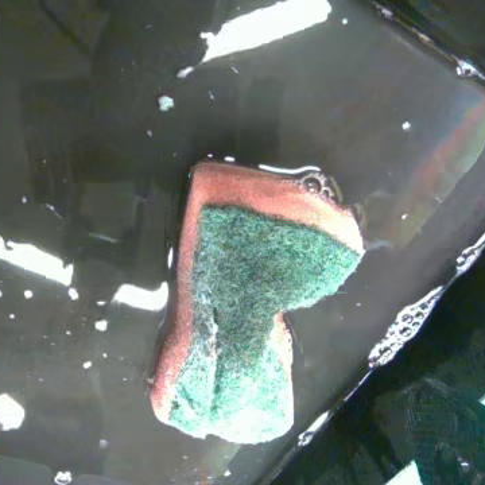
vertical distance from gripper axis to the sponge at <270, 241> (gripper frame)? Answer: up: 0.8 in
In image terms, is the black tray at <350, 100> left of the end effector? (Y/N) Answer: N
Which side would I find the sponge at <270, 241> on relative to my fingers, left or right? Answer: right
